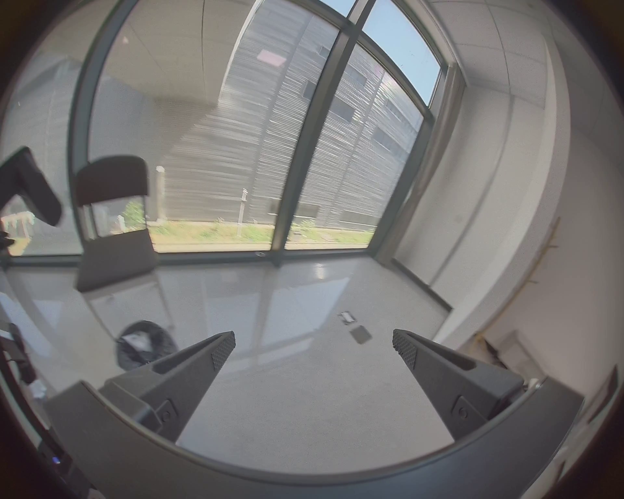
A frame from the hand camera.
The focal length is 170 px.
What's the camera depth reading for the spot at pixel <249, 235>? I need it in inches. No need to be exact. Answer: 55 in or so.
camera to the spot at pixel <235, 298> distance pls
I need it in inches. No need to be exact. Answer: 41 in.
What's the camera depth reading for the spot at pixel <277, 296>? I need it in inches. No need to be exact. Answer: Somewhere near 47 in.
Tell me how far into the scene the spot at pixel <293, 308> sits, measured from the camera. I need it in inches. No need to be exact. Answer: 45 in.
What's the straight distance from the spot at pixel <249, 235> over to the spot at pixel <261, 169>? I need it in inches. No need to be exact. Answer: The distance is about 22 in.
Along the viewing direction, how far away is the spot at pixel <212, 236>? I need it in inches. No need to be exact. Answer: About 48 in from the camera.
